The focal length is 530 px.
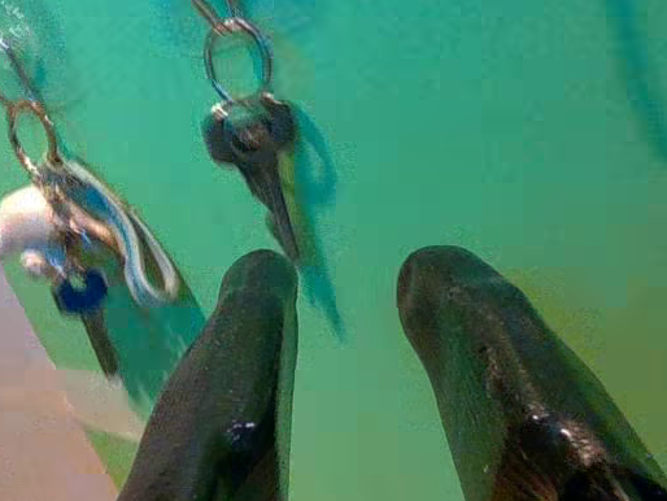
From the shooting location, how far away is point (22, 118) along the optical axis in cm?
19.4

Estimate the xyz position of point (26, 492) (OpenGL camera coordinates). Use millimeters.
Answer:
(-242, -191, -410)

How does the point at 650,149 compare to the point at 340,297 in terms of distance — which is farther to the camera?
the point at 340,297

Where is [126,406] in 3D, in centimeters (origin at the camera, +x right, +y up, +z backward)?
(-10.3, -7.7, -25.8)

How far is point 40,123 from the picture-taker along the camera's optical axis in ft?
0.620

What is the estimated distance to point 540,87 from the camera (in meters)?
0.115

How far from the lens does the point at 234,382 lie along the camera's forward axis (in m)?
0.064

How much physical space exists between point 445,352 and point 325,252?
8.1 cm

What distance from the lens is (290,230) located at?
0.158 m

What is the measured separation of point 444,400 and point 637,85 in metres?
0.076

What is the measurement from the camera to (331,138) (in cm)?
14.2

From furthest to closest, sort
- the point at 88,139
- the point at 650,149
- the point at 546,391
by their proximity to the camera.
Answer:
the point at 88,139 → the point at 650,149 → the point at 546,391

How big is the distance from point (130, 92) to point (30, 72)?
48 mm

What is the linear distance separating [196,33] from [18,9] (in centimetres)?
7.6

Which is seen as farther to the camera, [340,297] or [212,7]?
[340,297]

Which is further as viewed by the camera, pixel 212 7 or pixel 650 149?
pixel 212 7

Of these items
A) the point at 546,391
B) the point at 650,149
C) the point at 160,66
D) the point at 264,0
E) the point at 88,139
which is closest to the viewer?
the point at 546,391

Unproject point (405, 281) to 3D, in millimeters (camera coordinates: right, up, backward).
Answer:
(14, -6, -102)

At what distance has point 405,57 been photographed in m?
0.125

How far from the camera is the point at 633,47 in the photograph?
105mm

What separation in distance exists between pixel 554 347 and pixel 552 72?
7.0 cm

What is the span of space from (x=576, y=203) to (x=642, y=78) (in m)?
0.029

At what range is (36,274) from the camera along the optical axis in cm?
19.4
